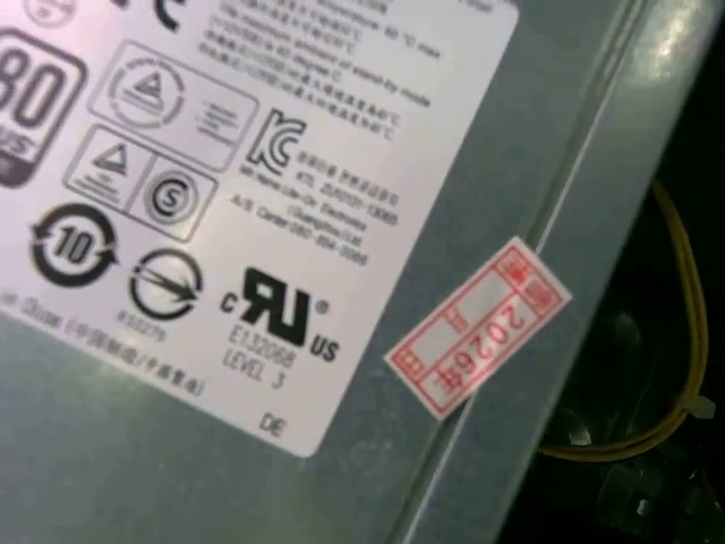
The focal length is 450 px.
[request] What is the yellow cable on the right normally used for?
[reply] A cable like this is normally used to carry electrical power or signals between parts.
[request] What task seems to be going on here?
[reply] It looks like a close-up inspection or handling of computer hardware, though no specific action can be seen.
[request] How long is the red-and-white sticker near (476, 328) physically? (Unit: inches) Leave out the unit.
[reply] 0.6
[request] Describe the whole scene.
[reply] A grey metal casing fills most of the view, with a large white label covered in certification marks and printed text. A small white sticker with red printing is stuck over a seam near the casing's edge. On the right, a yellow cable curves through a dark area.
